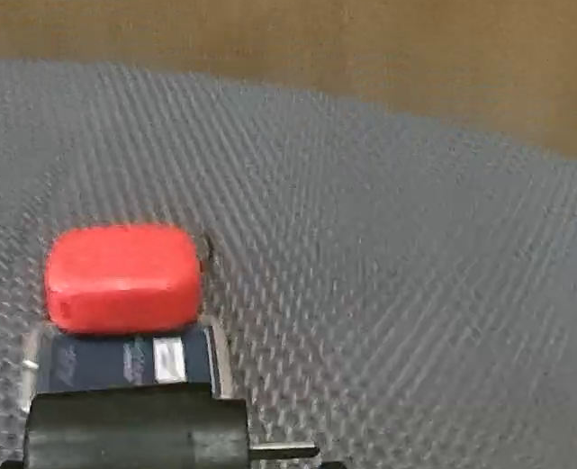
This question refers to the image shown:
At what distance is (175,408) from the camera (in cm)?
10.4

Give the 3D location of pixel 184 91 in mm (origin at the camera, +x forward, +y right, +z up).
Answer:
(269, -50, 73)

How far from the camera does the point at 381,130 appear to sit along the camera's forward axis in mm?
273

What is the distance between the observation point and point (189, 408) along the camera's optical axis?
105 mm

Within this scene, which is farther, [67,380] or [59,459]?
[67,380]

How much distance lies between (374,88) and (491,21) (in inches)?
2.97

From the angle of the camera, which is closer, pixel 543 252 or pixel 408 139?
pixel 543 252

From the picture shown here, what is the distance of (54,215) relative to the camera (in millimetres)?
190

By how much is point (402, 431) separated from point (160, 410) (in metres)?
0.079

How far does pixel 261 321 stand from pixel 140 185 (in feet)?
0.253

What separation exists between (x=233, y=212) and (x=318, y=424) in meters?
0.089

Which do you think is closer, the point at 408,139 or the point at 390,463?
the point at 390,463

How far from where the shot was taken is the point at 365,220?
0.216 metres

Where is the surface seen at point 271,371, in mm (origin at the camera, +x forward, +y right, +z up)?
(158, -5, -40)

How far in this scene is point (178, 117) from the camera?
25.0 centimetres

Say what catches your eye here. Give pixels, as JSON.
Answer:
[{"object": "grey mesh tabletop", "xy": [497, 330]}]

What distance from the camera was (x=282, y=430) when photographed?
0.474ft

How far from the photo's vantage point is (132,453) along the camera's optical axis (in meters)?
0.095
